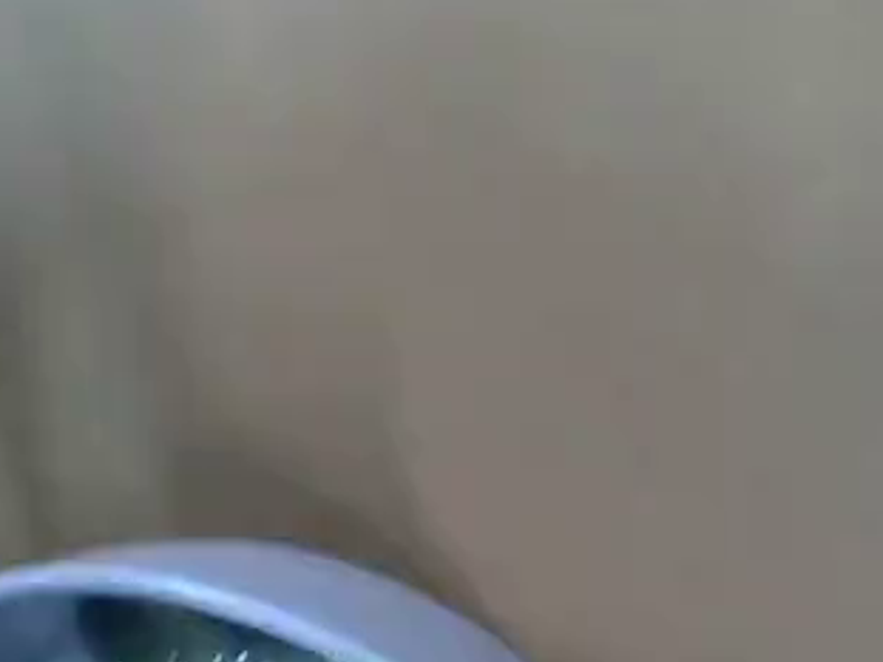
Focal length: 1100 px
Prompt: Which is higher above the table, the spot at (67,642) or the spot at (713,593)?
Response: the spot at (67,642)

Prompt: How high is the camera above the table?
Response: 166 millimetres

